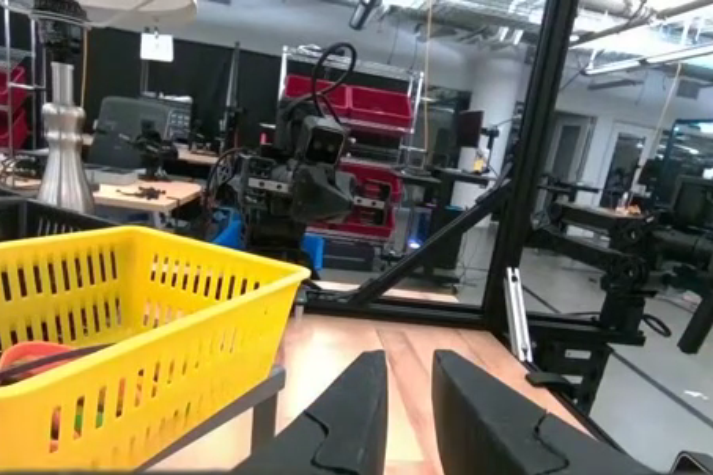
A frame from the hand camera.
To bring the tool in line with the basket at 142,290, nudge it left.
